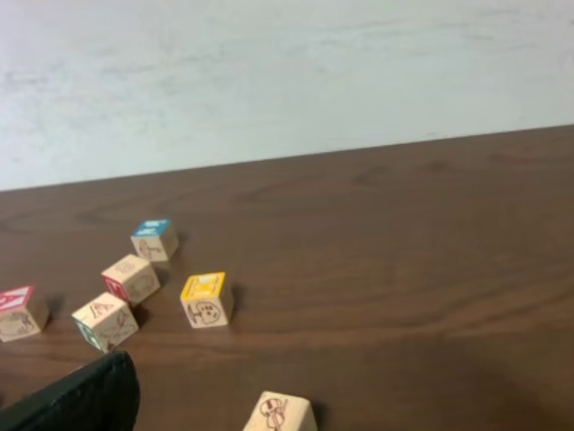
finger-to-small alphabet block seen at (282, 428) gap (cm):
17.0
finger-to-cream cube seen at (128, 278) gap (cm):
33.3
